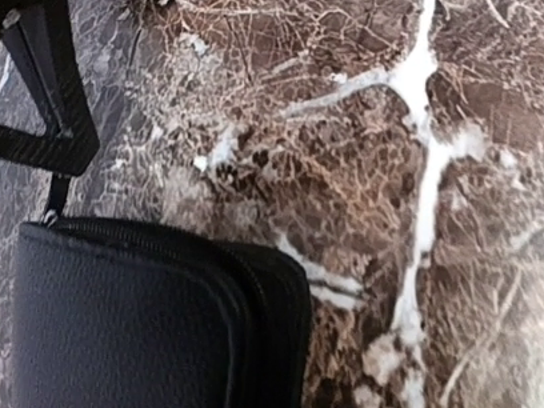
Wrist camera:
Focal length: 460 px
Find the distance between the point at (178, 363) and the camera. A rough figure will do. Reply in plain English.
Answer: The camera sees the point at (178, 363) at a depth of 4 in.
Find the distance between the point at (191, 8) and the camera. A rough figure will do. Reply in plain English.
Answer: The camera sees the point at (191, 8) at a depth of 7 in.
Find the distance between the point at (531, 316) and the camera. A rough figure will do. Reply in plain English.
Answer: The camera sees the point at (531, 316) at a depth of 4 in.
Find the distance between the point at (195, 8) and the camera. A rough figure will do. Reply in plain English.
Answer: The camera sees the point at (195, 8) at a depth of 7 in.
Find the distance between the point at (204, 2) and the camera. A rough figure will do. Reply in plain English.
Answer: The camera sees the point at (204, 2) at a depth of 7 in.
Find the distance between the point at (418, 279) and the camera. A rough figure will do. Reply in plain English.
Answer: The camera sees the point at (418, 279) at a depth of 5 in.
